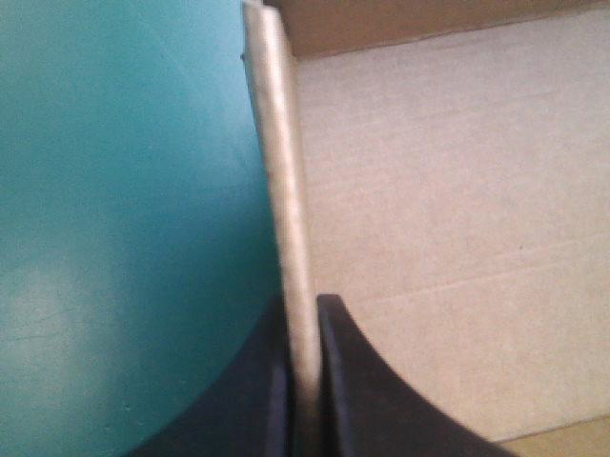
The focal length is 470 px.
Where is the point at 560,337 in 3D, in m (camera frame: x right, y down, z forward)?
(0.106, 0.054, 0.195)

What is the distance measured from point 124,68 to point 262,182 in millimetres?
93

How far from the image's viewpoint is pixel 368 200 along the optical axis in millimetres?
187

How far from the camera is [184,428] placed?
6.5cm

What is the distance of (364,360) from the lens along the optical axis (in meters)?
0.08

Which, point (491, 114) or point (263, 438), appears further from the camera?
point (491, 114)

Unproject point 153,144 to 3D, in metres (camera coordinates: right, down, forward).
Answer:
(-0.077, -0.032, 0.248)

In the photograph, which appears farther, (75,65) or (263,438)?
(75,65)

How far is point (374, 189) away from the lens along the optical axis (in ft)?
0.61

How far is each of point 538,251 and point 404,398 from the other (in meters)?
0.15

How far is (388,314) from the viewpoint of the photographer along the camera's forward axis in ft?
0.61

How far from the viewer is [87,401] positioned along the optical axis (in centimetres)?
24.2

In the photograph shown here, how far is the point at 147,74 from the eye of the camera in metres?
0.25

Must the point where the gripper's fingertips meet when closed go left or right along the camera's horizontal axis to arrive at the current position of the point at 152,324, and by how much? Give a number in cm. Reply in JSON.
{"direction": "left", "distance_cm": 7.9}

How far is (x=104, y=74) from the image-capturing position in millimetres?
247

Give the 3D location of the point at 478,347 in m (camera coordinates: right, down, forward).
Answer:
(0.071, 0.057, 0.190)

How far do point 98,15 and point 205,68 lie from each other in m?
0.06

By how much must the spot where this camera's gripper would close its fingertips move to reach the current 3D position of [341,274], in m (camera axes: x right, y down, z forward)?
(0.014, -0.004, 0.064)

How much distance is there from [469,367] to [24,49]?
0.853ft

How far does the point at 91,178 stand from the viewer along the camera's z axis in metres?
0.24

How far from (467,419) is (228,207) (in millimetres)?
148

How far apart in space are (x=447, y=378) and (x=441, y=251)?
5.0 centimetres

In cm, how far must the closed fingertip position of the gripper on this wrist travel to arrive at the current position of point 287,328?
2.5

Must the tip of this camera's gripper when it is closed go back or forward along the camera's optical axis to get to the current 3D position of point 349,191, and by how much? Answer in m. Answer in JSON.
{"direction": "forward", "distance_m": 0.066}

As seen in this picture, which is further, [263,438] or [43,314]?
[43,314]
